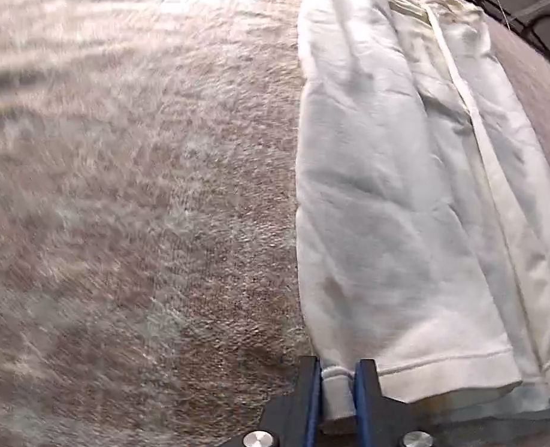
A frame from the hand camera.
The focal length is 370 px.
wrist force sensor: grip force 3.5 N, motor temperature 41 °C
Operator: Estimate the camera's range to the spot at pixel (211, 163). I need it in centimeters. Answer in a sentence.
Robot: I'd say 15.9 centimetres.
Operator: how far away is the point located at (93, 196) from the camera in this shot
I need it in centimeters. Tell me briefly.
Robot: Approximately 13.8 centimetres.
Operator: Which is nearest the camera out of the stitched hem located at (337, 388) and the spot at pixel (107, 20)? Answer in a sentence.
Robot: The stitched hem located at (337, 388) sits closer.
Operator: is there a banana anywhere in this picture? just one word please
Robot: no
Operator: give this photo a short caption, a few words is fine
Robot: gripper pinching a white garment's hem
Operator: What's the range from the camera to the point located at (393, 167) in centimeters? Answer in a sentence.
Robot: The camera is 17.7 centimetres from the point located at (393, 167).
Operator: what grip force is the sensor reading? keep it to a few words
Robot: 3.5 N
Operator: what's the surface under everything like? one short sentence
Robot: it's a fuzzy brownish-grey fabric, like a blanket or rug.
